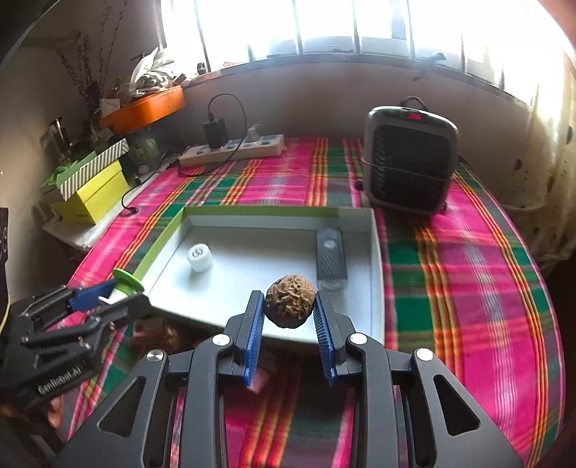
How much distance lies between the plaid cloth at pixel column 468, row 270 and point column 435, row 189, point to point? -> Best guess: 0.102 m.
I'm trying to figure out how much farther back the grey heater at pixel column 409, row 158 is than point column 454, row 366. Any idea? -> It's 0.086 m farther away.
How far away does the wrinkled brown walnut at pixel column 290, row 301 sit from the point where this was shot? -> It's about 0.109 m away.
